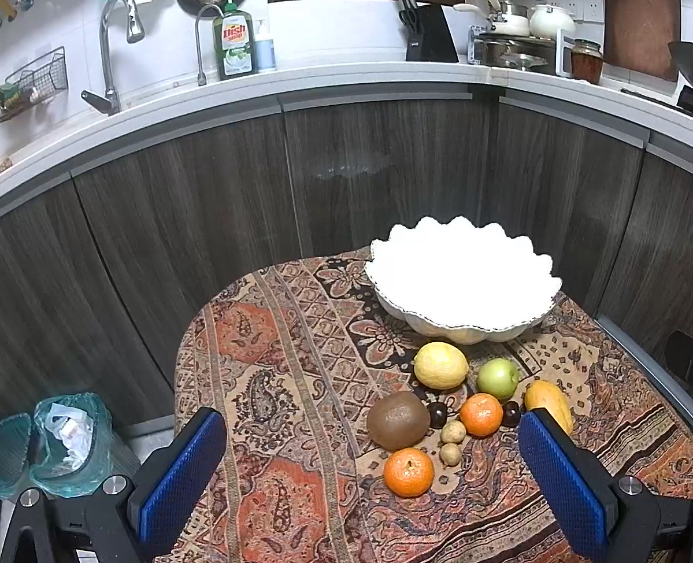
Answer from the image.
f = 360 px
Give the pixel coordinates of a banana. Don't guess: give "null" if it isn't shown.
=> null
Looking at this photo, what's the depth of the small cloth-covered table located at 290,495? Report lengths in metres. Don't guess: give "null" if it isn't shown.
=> about 0.302 metres
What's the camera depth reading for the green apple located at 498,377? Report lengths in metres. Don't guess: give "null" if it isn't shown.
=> about 0.358 metres
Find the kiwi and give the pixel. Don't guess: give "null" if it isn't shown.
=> 398,421
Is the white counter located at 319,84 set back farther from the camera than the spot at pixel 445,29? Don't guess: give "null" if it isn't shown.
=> no
